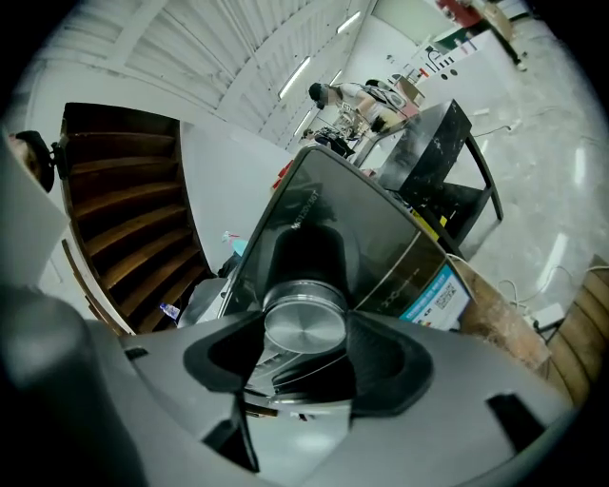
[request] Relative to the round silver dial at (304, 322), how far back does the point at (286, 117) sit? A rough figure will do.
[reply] Roughly 3.8 meters.
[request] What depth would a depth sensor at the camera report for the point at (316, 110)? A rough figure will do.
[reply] I'd say 4.8 meters.
